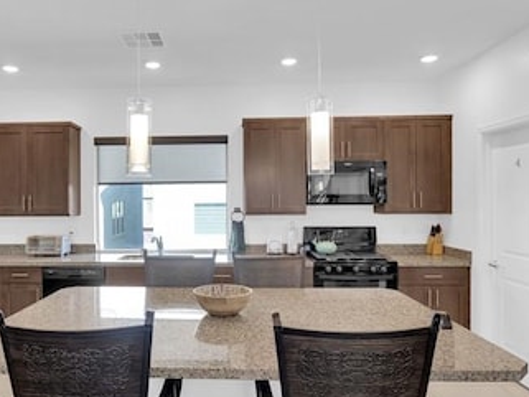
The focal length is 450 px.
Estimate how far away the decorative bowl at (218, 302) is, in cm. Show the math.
Endpoints: (192, 293), (252, 293)
Physical size ≈ 27.8 cm
Size in the image = 252 - 192 = 60 px
Distance = focal length × physical size / size in the image = 450 × 27.8 / 60 = 208.5 cm
